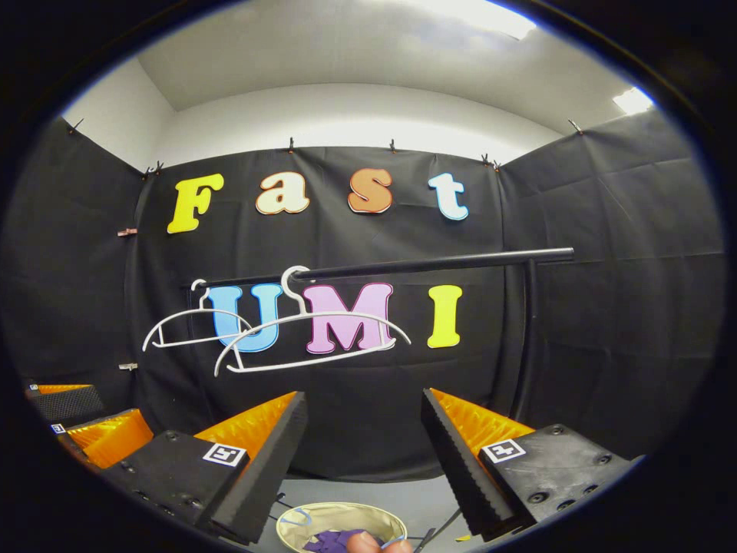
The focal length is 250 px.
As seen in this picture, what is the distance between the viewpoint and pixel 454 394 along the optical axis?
95.2cm

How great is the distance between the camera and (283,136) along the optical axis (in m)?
1.259

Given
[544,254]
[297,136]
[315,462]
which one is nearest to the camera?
[544,254]

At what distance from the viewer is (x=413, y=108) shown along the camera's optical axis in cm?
141.2

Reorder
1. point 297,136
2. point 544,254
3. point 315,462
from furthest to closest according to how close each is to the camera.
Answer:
1. point 297,136
2. point 315,462
3. point 544,254

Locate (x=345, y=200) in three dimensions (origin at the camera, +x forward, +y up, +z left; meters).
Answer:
(1.028, 0.377, 0.101)

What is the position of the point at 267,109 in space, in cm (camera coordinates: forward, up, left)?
(128.3, 140.2, 72.5)

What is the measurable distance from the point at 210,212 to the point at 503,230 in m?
1.481

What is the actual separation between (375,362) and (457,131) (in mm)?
1753

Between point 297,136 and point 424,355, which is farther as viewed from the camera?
point 297,136

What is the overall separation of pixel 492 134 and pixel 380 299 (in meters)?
1.828

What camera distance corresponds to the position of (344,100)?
4.432 ft

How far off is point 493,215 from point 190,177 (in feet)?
5.206

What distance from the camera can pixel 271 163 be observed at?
97.8 cm

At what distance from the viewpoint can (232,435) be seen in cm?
7.9

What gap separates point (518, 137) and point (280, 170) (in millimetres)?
2139

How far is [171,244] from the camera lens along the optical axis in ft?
2.676

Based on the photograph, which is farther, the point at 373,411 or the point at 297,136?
the point at 297,136

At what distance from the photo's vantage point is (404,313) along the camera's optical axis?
95.7 centimetres

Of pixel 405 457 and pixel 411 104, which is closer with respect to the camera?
pixel 405 457

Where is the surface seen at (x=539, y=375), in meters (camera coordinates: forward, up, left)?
(0.781, -0.474, -0.738)

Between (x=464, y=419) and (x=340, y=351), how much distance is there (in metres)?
0.840

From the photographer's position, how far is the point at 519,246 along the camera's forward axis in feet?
3.549
